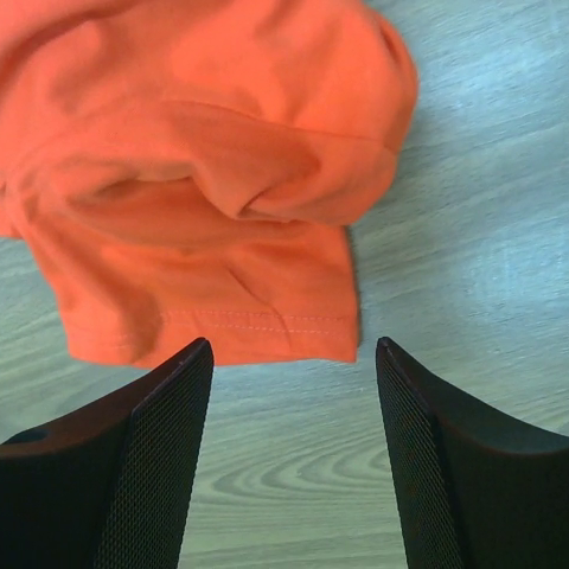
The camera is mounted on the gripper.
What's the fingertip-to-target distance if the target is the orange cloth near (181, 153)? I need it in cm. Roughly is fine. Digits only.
7

